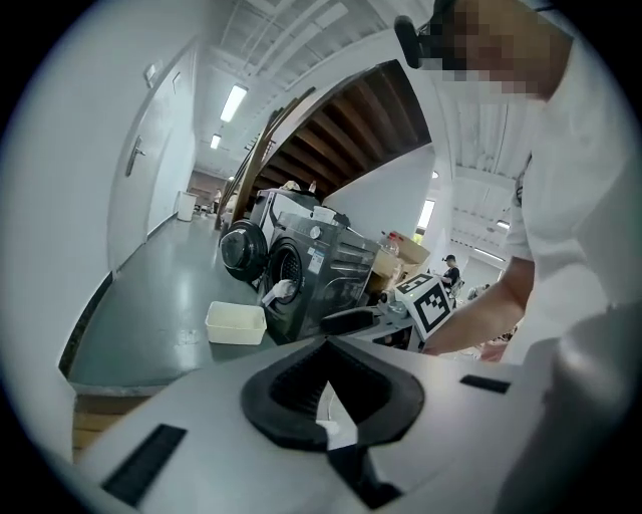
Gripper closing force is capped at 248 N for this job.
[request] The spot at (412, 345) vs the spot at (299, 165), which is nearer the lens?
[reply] Should be the spot at (412, 345).
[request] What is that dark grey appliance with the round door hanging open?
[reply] A front-loading washing machine
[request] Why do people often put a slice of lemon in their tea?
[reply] Lemon adds a bright, tangy flavour that balances the tea's bitterness.
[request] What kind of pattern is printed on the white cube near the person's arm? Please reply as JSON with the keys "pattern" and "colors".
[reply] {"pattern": "blocky square fiducial marker", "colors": ["black", "white"]}
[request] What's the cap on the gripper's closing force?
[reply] 248 N
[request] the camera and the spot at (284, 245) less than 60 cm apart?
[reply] no
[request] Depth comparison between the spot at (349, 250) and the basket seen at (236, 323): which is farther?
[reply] I think the basket seen at (236, 323).
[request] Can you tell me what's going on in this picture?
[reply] A fisheye view from a gripper shows a person in a white shirt beside an open front-loading washing machine, with a pale tub on the floor and a wooden staircase behind.
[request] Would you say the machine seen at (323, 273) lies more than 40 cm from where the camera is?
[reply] yes
